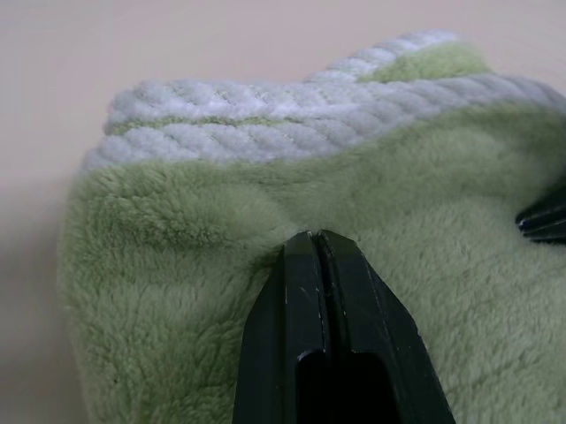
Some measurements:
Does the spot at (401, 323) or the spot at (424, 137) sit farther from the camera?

the spot at (424, 137)

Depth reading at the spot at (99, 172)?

approximately 7.6 cm

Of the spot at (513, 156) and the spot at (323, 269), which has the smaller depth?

the spot at (323, 269)

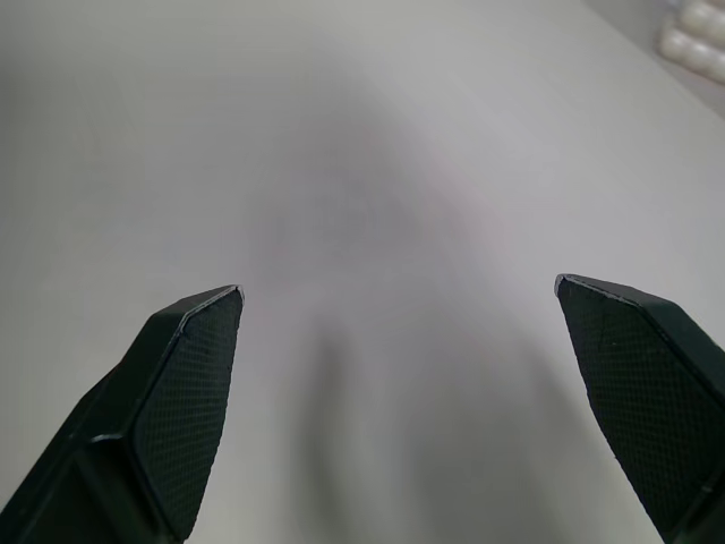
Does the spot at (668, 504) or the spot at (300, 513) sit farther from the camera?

the spot at (300, 513)

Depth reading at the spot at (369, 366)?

approximately 15.5 cm

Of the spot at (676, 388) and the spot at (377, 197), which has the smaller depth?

the spot at (676, 388)

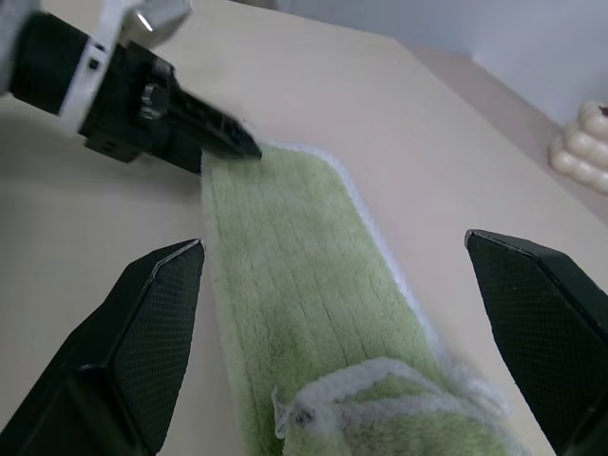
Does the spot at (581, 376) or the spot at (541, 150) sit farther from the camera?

the spot at (541, 150)

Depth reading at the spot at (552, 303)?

approximately 6.8 cm

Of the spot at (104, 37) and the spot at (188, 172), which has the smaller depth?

the spot at (104, 37)

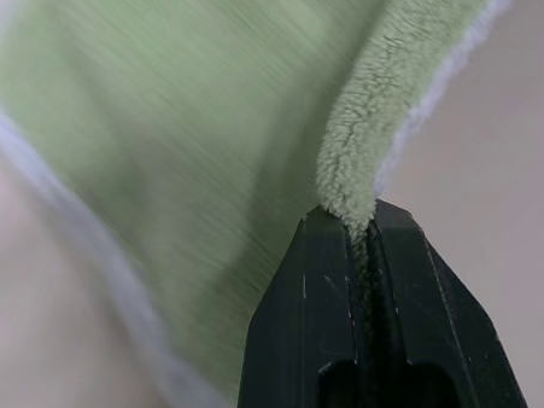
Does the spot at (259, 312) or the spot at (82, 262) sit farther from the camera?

the spot at (82, 262)

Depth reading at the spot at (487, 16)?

approximately 9.0 cm

